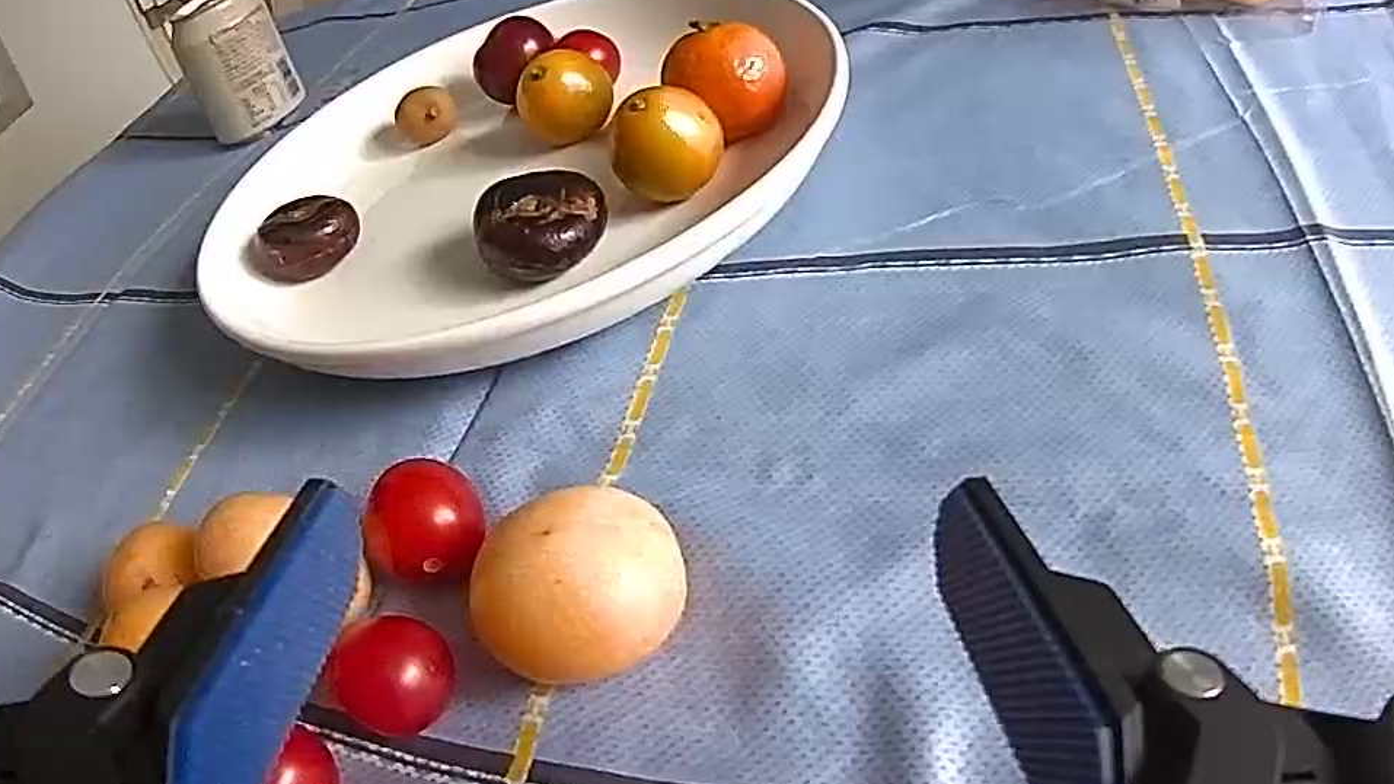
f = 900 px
Operator: To grasp the pale fruit at pixel (581, 588), what opening width is needed? [centimetres] A rough figure will do. Write numbers in words.
Robot: Five centimetres.
Operator: Which is nearer in depth, the dark fruit at pixel (541, 226) or the pale fruit at pixel (581, 588)?
Robot: The pale fruit.
Operator: Estimate the distance that separates the pale fruit at pixel (581, 588) and the white plate at pixel (411, 298). [centimetres] A rough figure will do. Write numbers in words.
Robot: Sixteen centimetres.
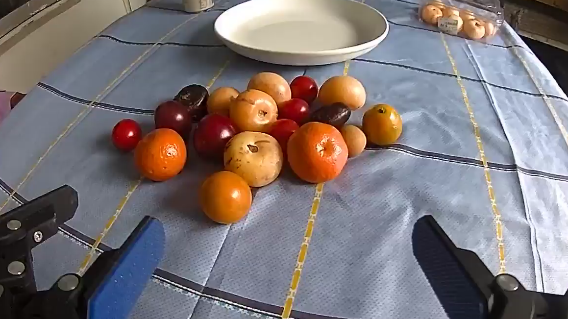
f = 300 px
Operator: To grasp the orange fruit at pixel (317, 151), what opening width is needed? [centimetres] A rough figure will do. Write numbers in words.
Robot: Five centimetres.
Operator: Which is nearer in depth, the orange fruit at pixel (317, 151) or the white plate at pixel (287, 28)?
Robot: The orange fruit.
Operator: Estimate the distance that separates the orange fruit at pixel (317, 151) and the white plate at pixel (287, 28). [centimetres] A rough figure will do. Write numbers in words.
Robot: Thirty-one centimetres.
